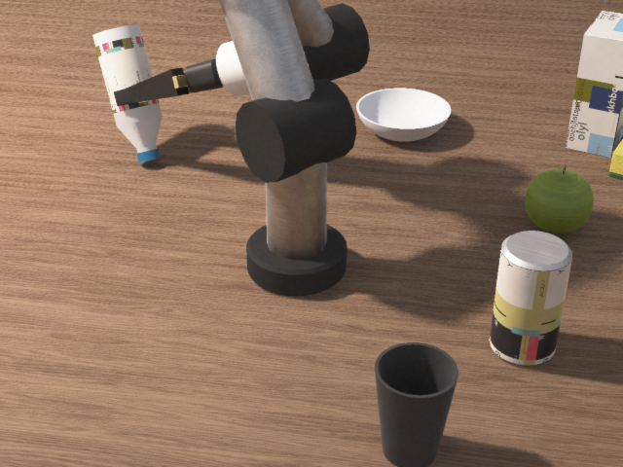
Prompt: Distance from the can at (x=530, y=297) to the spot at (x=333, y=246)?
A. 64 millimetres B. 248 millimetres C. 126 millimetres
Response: B

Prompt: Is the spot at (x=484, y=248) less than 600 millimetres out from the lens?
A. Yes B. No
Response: B

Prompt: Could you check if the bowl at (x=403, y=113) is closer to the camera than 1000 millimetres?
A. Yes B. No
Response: B

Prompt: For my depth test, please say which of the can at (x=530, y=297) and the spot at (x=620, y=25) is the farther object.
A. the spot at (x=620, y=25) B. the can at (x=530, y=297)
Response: A

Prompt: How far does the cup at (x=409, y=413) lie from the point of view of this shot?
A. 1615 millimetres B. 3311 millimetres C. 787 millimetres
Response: C

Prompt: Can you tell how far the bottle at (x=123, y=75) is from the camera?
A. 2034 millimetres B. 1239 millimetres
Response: B

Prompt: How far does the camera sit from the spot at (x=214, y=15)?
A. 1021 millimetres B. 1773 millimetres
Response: B

